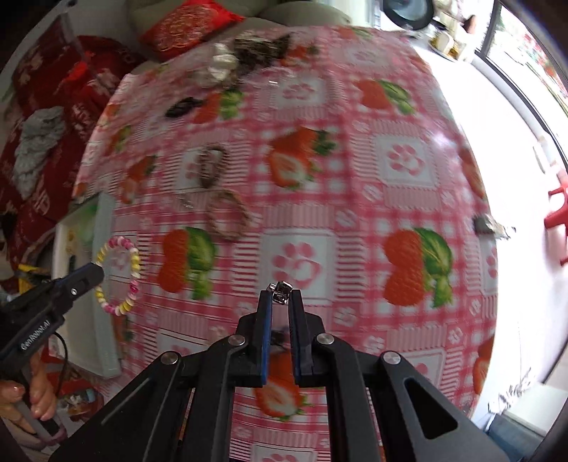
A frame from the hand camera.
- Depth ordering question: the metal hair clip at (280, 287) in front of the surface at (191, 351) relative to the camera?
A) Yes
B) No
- A
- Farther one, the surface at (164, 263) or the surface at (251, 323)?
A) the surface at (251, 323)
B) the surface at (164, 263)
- B
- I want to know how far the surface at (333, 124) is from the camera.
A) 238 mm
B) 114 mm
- A
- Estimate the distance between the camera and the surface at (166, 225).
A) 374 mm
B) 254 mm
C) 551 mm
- B
